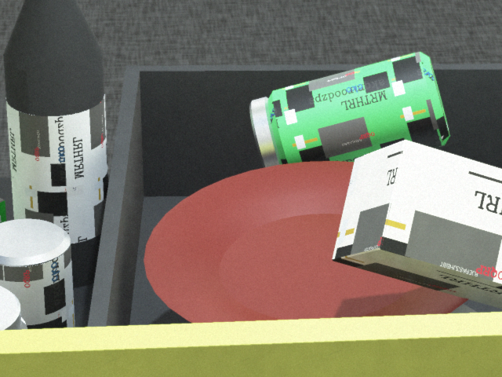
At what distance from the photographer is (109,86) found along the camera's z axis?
13.348 feet

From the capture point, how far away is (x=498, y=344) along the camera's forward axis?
0.894 m

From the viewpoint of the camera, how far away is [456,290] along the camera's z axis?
1341 millimetres

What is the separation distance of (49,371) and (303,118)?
0.688m

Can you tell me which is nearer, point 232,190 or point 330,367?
point 330,367

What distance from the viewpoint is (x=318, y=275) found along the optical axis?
1.428 meters

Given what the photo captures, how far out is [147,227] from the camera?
66.08 inches

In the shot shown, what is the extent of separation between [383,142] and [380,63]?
6.5 cm

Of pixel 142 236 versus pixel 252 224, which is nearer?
pixel 252 224

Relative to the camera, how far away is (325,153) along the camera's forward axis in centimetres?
155.2

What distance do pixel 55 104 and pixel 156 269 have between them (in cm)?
17.6

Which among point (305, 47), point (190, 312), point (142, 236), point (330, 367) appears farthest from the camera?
point (305, 47)

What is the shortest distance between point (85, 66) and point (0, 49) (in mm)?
2761

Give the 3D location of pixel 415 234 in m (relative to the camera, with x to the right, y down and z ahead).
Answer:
(0.103, 0.029, 1.263)

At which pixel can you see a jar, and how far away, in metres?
[351,113], 1.543 metres

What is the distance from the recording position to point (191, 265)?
1.437 metres

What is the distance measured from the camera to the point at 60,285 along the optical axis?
1.403 m

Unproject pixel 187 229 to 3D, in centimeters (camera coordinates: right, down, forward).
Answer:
(-4.7, 3.0, 147.2)
